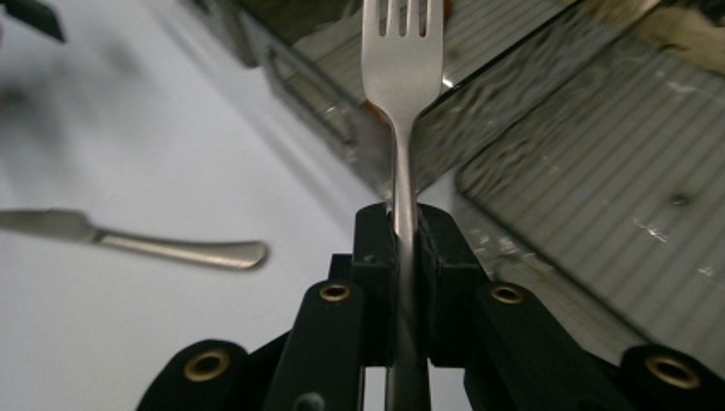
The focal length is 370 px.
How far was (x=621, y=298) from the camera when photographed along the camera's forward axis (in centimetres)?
19.3

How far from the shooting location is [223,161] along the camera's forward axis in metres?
0.262

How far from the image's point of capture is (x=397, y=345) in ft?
0.260

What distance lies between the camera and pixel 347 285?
0.072m

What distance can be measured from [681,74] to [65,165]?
17.91 inches

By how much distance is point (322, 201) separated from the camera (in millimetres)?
238

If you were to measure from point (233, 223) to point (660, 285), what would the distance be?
0.245 m

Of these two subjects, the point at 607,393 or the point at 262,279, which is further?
the point at 262,279

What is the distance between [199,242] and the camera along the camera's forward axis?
0.231 metres

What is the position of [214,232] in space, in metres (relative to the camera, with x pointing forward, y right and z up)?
(0.235, -0.093, -0.017)

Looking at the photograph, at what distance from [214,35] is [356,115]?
218mm

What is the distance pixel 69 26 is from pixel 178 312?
0.340m

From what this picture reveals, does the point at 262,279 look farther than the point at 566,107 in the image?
No

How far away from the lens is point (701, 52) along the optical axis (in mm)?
262

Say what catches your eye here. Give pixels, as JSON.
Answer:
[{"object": "fork", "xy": [402, 52]}]

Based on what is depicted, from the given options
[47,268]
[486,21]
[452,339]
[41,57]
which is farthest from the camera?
[41,57]

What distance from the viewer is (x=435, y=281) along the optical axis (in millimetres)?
75

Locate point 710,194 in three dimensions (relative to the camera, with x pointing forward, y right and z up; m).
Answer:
(0.217, 0.204, 0.006)
